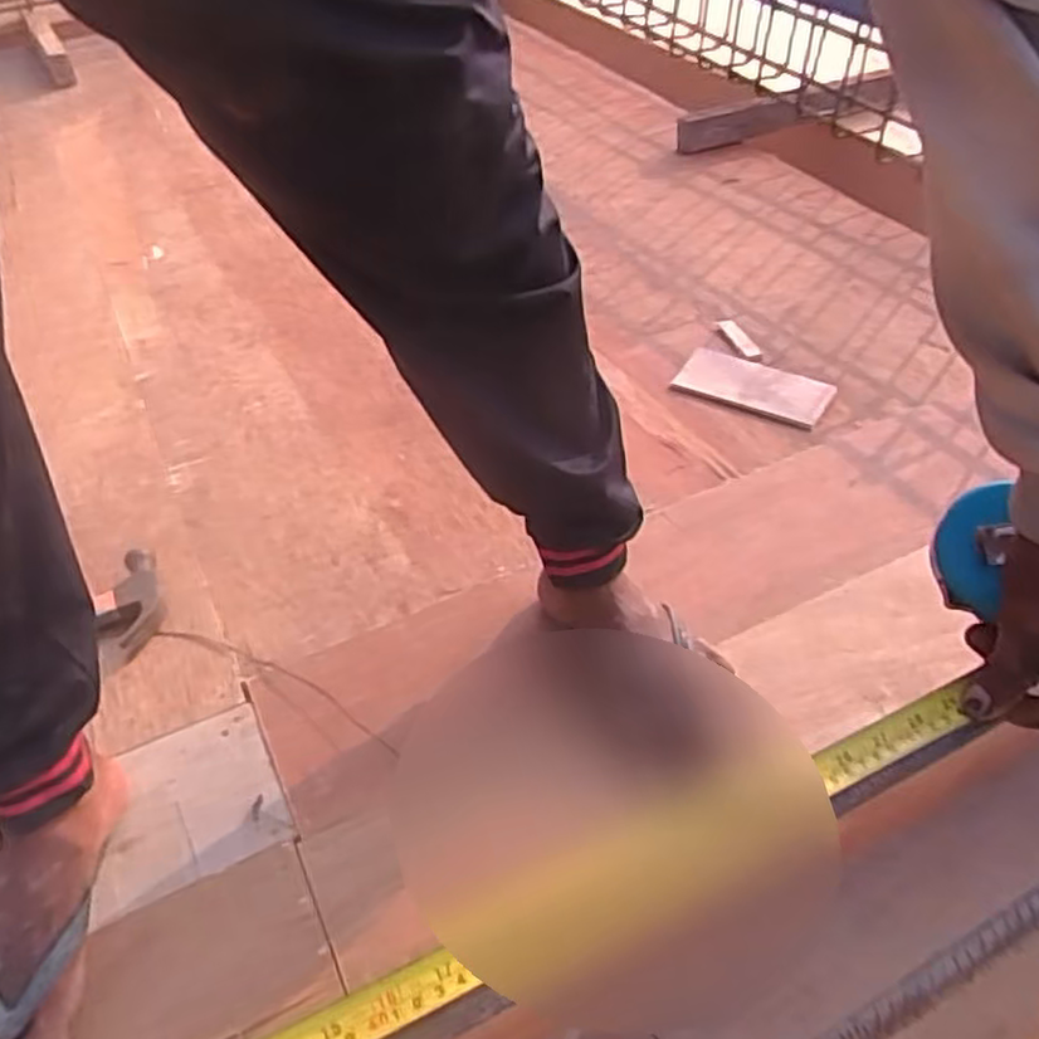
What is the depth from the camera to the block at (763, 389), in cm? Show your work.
Edge pixels: (682, 366), (826, 409)
Physical size across the view ~ 18.4 cm
Size in the image = sqrt((826 - 682)**2 + (409 - 366)**2) = 150 px
Focal length ~ 870 px
Depth = focal length * physical size / size in the image = 870 * 18.4 / 150 = 106.7 cm
